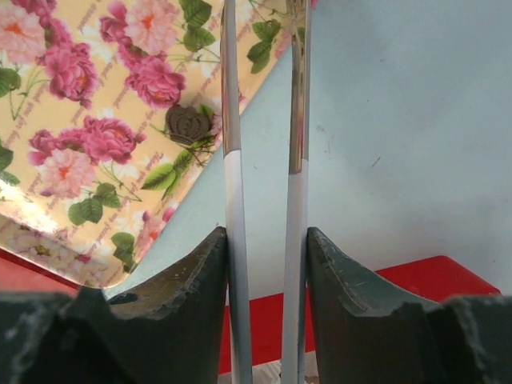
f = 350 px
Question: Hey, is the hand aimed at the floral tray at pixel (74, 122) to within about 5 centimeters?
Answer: No.

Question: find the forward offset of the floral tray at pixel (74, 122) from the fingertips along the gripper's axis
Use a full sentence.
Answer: In the pointing direction, the distance still to close between the jaws and the floral tray at pixel (74, 122) is 8.7 centimeters.

